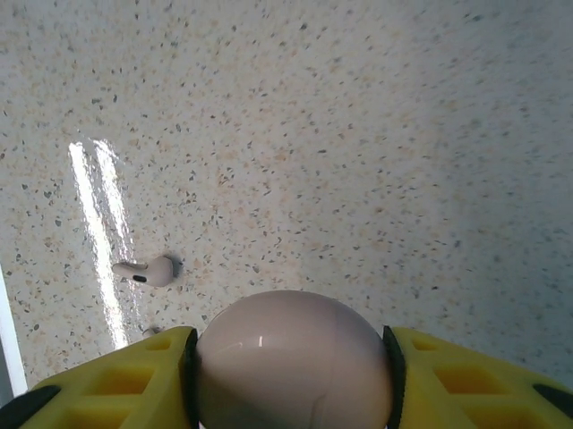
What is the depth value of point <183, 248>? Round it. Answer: 0.20 m.
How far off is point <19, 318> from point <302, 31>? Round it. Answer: 0.23 m.
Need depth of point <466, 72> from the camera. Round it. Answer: 0.21 m.
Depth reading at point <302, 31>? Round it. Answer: 0.20 m.
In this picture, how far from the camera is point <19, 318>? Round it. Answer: 0.19 m.
